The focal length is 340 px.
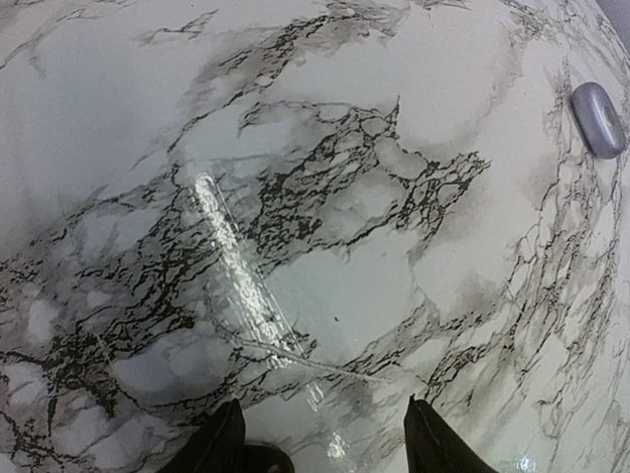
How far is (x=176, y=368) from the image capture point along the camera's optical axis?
9.7 centimetres

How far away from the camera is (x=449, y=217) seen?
0.140m

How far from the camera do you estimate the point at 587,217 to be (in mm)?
184

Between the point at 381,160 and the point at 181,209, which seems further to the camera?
the point at 381,160

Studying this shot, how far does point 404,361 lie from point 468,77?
151mm

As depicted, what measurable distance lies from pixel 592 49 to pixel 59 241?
1.599 feet

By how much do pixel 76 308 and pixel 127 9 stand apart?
0.397 ft

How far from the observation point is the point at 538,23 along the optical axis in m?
0.216

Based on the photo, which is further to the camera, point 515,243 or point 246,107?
point 515,243

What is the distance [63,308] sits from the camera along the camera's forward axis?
0.088 meters

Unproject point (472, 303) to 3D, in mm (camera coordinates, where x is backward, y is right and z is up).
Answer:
(-137, 69, -29)

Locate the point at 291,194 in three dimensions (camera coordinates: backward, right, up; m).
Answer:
(-0.119, -0.008, 0.015)

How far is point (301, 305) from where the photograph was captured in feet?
0.373

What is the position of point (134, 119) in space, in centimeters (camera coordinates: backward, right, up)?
(-10.5, -6.4, 4.1)

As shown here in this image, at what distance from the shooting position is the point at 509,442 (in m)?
0.135

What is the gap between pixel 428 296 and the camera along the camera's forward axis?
5.13 inches

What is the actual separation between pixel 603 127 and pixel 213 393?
0.293 m

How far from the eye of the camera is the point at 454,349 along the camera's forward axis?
0.130 meters

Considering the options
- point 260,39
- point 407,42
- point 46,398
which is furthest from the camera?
point 407,42

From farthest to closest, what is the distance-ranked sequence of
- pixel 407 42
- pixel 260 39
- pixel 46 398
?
1. pixel 407 42
2. pixel 260 39
3. pixel 46 398

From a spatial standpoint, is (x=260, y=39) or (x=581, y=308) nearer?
(x=260, y=39)

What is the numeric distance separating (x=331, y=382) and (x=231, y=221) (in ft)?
0.215
